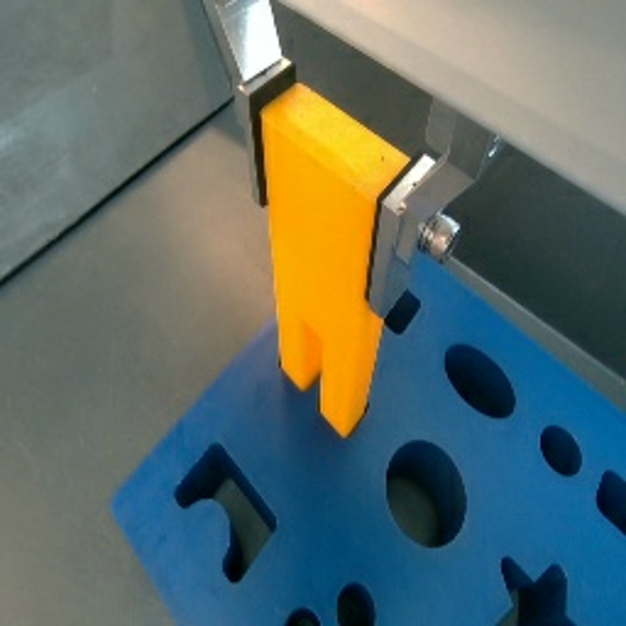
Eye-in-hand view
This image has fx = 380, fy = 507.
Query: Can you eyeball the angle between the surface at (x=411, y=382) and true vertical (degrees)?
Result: Approx. 89°.
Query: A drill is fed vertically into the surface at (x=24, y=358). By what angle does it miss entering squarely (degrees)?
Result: Approx. 0°.
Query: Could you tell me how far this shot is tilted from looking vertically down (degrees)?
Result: Approx. 35°.
